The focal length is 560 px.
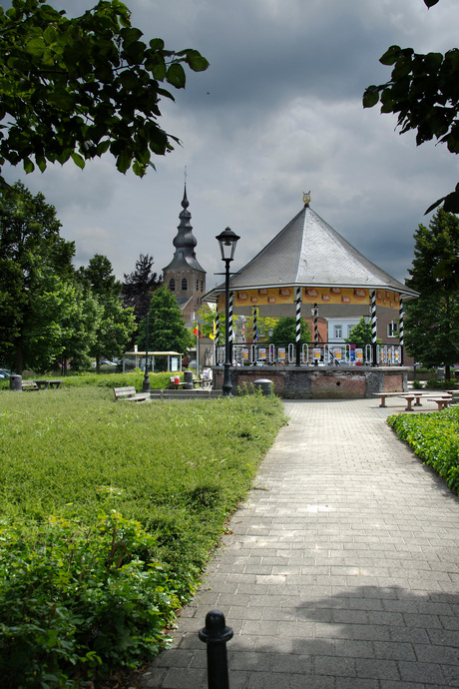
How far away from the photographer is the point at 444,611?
12.8ft

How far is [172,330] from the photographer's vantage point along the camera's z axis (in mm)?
67000

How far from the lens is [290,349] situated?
2359cm

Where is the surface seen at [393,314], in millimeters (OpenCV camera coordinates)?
(17459, -3237, 59438)

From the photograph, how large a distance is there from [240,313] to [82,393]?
472 inches

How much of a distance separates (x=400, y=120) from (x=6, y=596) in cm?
422

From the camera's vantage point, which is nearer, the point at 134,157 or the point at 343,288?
the point at 134,157

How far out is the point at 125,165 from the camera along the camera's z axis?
12.9 ft

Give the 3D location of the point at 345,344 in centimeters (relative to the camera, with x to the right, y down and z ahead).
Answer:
(479, -2, 2303)

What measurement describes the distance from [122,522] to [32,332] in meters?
30.8

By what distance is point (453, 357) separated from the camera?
35.4 metres

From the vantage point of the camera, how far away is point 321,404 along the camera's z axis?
64.6 feet

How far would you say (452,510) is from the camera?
21.2ft

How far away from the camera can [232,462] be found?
7371mm

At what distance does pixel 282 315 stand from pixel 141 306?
43.7 meters

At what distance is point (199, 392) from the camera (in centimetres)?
2547

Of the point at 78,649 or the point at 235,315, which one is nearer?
the point at 78,649

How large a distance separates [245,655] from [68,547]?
1335mm

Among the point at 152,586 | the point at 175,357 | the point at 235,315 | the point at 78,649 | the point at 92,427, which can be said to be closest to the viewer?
the point at 78,649

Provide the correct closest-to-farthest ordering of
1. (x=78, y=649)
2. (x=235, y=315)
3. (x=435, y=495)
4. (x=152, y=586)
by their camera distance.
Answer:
(x=78, y=649), (x=152, y=586), (x=435, y=495), (x=235, y=315)

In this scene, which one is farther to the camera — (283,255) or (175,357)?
(175,357)

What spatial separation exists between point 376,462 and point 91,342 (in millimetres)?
35326

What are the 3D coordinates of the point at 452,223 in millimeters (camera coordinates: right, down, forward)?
(14542, -7905, 36438)
